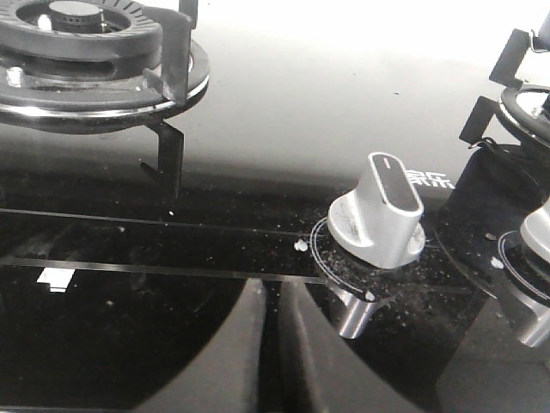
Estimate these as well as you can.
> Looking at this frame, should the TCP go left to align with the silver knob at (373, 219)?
No.
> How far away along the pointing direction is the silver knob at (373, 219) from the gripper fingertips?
0.058m.
